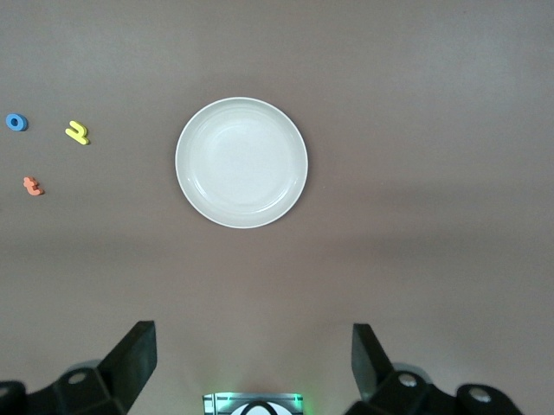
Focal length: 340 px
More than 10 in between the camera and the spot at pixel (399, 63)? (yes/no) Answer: yes
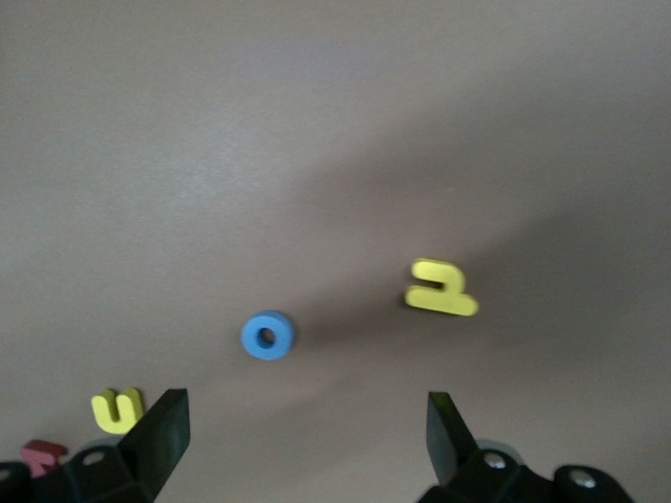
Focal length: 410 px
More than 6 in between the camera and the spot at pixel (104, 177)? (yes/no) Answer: yes
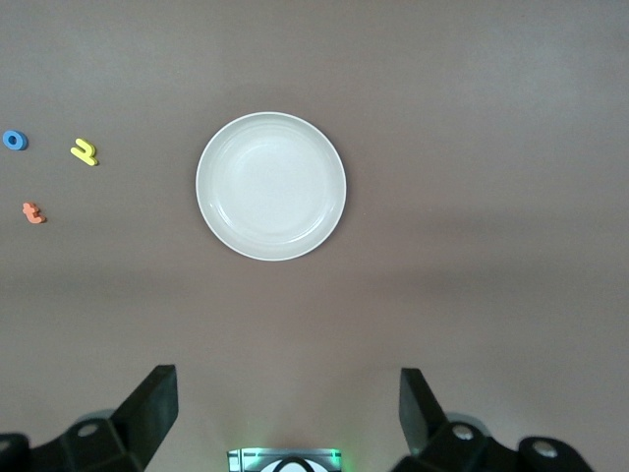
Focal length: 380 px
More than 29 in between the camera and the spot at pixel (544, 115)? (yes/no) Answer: no
